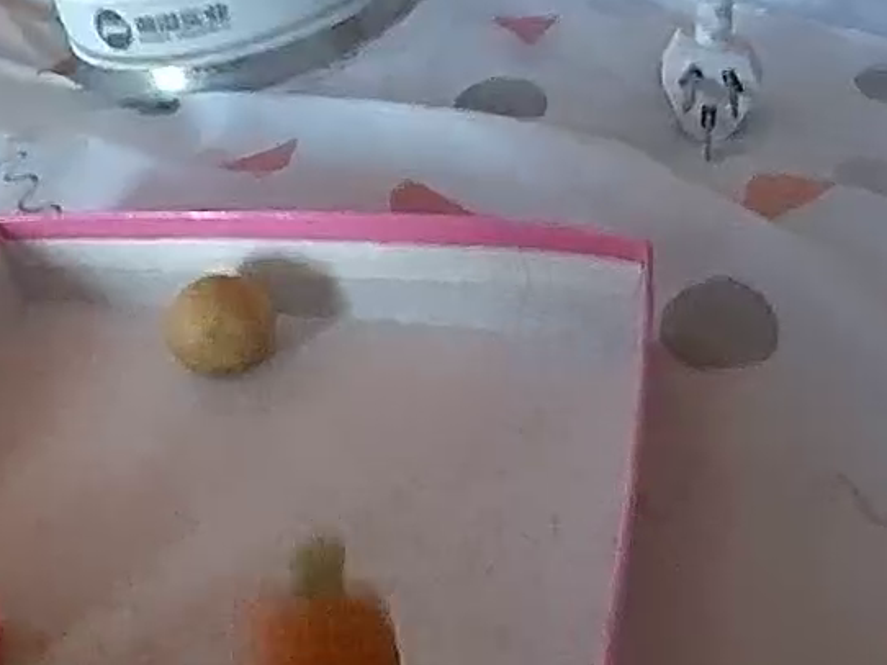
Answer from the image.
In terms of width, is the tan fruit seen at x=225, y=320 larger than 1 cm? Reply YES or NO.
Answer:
YES
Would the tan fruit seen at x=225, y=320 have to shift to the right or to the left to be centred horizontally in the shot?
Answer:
right
